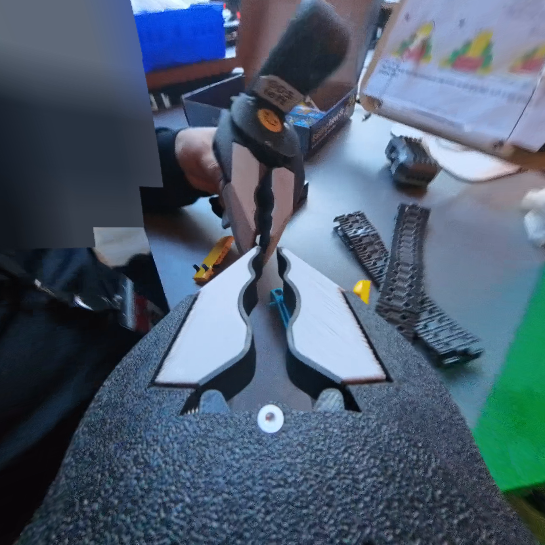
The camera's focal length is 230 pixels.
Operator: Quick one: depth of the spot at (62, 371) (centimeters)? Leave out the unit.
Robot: 21.2
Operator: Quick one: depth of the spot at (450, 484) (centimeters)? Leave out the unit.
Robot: 4.2
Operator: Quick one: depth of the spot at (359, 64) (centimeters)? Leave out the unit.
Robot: 48.2
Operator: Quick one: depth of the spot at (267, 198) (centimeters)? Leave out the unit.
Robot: 21.1
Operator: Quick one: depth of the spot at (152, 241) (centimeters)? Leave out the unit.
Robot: 32.6
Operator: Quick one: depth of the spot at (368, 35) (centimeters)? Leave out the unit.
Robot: 45.2
